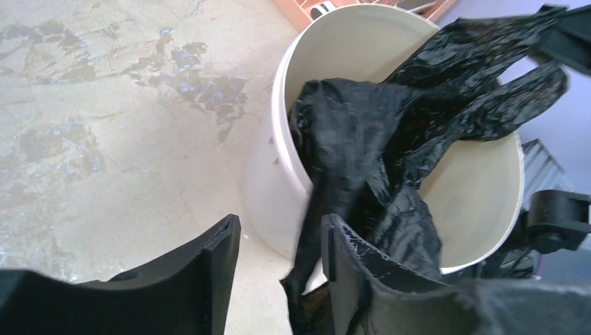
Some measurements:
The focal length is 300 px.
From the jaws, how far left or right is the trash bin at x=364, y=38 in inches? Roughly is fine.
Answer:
3 to the right
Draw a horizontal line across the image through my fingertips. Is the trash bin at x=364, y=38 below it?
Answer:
no
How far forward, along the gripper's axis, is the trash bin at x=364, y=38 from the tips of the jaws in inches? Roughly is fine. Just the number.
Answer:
8
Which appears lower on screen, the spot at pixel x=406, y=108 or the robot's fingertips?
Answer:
the robot's fingertips
